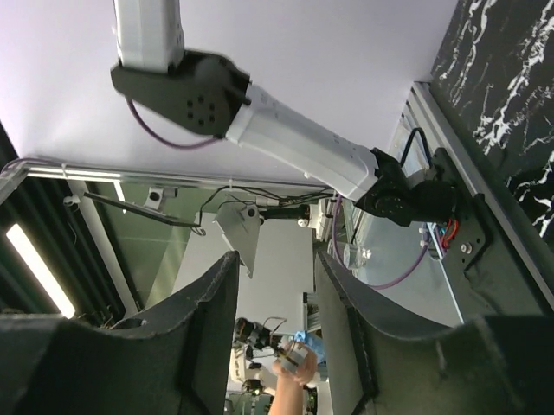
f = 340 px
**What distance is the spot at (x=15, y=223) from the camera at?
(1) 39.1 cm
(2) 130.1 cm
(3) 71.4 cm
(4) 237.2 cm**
(4) 237.2 cm

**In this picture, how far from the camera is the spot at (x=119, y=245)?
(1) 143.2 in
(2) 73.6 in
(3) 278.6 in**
(1) 143.2 in

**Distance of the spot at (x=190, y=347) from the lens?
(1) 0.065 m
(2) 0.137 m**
(1) 0.065 m

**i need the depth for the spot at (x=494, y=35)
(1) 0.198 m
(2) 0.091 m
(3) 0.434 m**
(3) 0.434 m

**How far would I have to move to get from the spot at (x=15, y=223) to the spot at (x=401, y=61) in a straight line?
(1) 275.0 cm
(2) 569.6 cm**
(1) 275.0 cm

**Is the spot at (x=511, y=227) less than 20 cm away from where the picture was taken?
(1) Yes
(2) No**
(2) No

